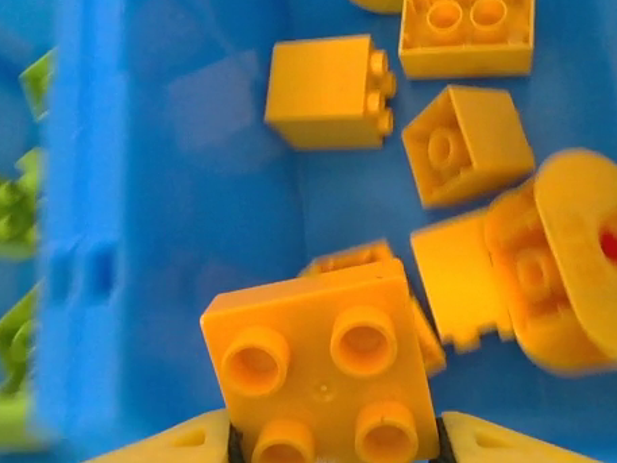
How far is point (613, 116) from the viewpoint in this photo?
0.186 m

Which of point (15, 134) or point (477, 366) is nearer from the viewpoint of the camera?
point (477, 366)

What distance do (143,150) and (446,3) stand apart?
131 millimetres

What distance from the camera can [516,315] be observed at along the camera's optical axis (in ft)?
0.539

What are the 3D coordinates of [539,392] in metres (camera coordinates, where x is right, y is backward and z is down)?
(0.080, -0.176, 0.056)

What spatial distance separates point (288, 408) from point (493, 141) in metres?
0.129

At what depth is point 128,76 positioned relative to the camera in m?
0.126

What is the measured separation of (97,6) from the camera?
0.131 metres

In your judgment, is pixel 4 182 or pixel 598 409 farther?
pixel 4 182

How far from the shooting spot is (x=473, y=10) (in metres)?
0.190

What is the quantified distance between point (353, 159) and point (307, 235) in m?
0.036

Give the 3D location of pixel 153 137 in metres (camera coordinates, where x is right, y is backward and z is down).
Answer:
(-0.037, -0.131, -0.023)

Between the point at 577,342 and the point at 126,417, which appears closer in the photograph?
the point at 126,417

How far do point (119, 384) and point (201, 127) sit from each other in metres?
0.077

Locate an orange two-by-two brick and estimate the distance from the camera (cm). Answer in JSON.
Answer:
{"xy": [319, 386], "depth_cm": 8.5}

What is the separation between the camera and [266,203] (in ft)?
0.616

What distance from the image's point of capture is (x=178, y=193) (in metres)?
0.137

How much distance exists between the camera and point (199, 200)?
0.146 m
